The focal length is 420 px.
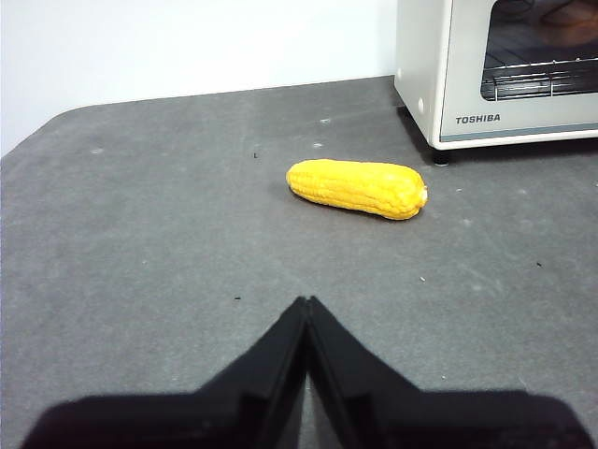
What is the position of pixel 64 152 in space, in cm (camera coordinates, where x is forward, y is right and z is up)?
(55.3, -31.4, 9.4)

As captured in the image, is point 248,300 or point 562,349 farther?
point 248,300

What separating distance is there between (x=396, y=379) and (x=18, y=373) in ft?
0.893

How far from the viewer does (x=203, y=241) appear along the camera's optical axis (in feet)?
1.187

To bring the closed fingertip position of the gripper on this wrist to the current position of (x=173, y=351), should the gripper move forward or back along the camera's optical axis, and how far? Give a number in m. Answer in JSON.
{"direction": "forward", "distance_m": 0.144}

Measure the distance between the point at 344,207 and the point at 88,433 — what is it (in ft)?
1.093

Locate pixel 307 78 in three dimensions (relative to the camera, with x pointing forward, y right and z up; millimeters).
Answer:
(719, 3, 249)

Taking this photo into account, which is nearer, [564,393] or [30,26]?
[564,393]

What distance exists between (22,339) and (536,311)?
0.337m

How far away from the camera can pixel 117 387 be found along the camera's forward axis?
24.8 centimetres

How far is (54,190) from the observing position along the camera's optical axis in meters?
0.464

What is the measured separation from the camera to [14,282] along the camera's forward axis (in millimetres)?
337

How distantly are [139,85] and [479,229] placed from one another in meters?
0.598

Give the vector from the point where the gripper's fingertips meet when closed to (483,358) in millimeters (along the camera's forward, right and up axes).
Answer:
(120, 100, -47)

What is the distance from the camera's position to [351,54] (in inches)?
27.69

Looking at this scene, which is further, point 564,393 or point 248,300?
point 248,300

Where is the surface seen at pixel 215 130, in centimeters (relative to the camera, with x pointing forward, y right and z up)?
(57.7, -12.3, 12.9)

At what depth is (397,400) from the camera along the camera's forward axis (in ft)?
0.182

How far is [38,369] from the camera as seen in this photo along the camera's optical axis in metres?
0.264

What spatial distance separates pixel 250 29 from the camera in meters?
0.669

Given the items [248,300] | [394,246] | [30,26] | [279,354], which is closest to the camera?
[279,354]

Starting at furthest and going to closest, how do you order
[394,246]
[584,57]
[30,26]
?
1. [30,26]
2. [584,57]
3. [394,246]

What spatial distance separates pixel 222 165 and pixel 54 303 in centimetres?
23.1

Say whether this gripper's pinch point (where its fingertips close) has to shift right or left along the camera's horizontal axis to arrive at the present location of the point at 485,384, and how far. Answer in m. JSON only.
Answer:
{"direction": "right", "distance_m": 0.096}

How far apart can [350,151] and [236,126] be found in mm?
180

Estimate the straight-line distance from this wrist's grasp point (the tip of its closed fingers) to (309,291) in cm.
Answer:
17.9

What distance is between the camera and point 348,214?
378 mm
